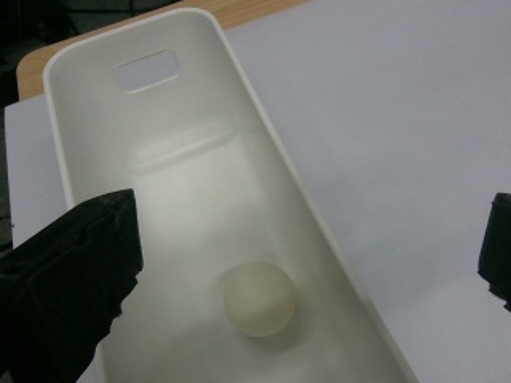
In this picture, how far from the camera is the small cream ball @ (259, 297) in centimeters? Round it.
Approximately 21 cm.
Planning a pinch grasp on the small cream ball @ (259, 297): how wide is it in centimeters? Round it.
Approximately 4 cm.
